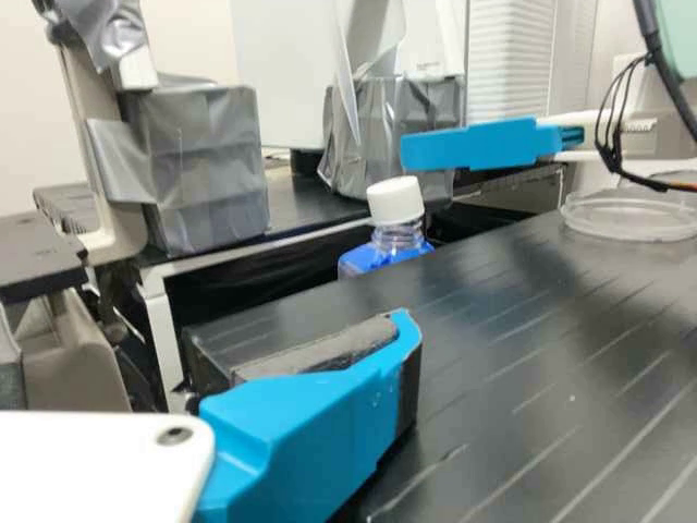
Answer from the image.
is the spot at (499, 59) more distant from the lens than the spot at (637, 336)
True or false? True.
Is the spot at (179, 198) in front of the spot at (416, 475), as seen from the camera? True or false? False.
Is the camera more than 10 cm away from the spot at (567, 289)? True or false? True.
